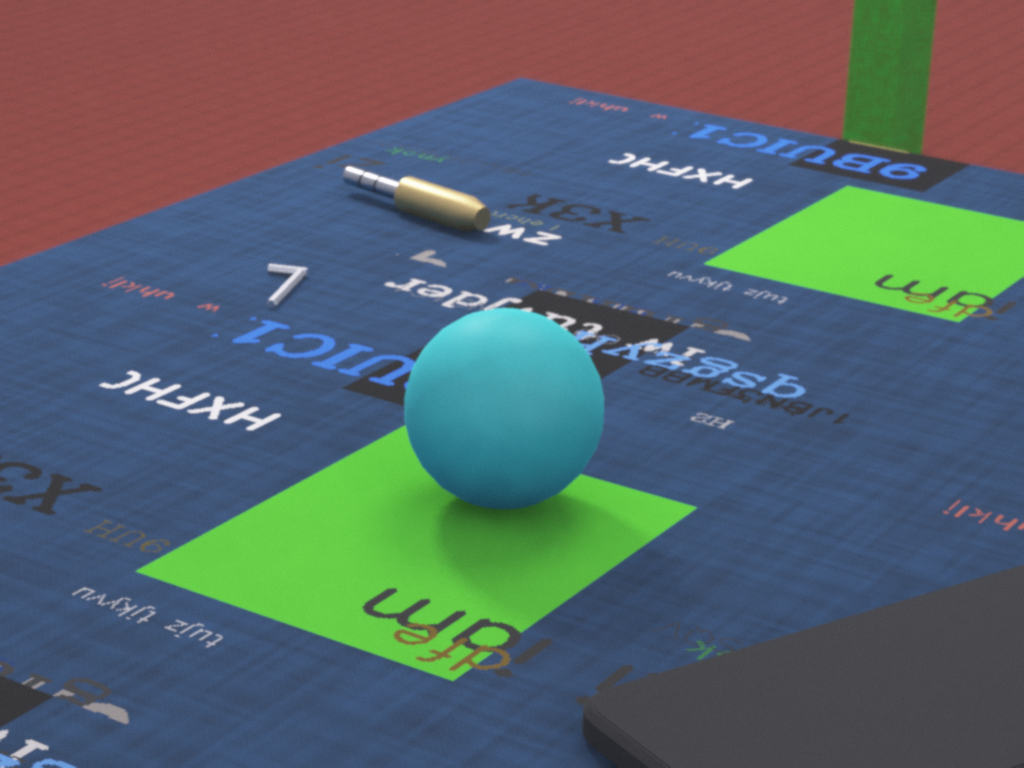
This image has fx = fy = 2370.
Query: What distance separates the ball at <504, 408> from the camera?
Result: About 565 mm.
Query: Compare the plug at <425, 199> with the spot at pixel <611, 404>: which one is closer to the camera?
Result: That's the spot at pixel <611, 404>.
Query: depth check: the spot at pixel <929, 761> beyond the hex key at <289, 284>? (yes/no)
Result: no
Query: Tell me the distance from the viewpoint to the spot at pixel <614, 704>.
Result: 488 mm from the camera.
